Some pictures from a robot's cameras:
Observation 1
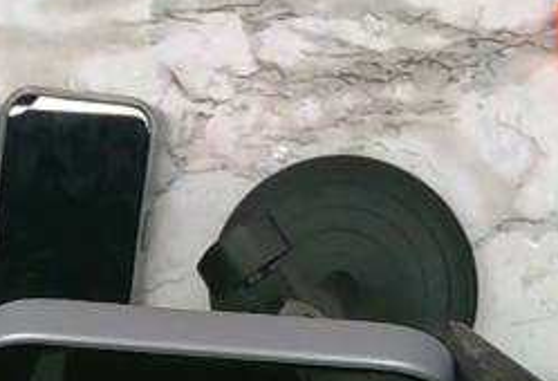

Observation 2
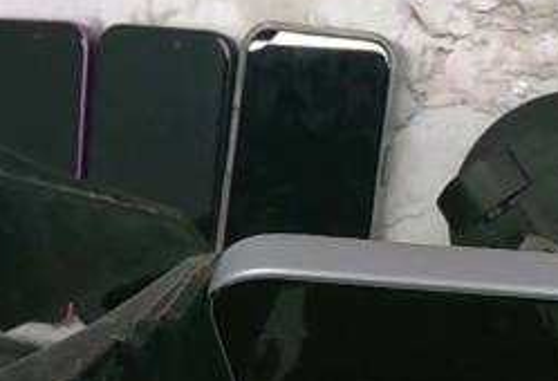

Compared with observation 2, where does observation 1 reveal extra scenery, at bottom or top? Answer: top
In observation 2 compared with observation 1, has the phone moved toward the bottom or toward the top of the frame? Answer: toward the top
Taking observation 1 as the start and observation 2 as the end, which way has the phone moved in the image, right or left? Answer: right
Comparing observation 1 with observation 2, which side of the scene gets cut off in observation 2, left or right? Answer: right
